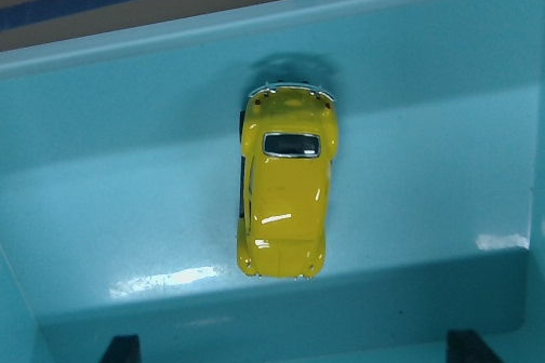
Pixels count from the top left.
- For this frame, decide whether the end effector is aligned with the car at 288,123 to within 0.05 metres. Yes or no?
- No.
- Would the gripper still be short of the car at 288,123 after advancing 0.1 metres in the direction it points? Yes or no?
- No.
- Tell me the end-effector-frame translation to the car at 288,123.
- 0.004 metres right; 0.067 metres up; 0.074 metres forward.
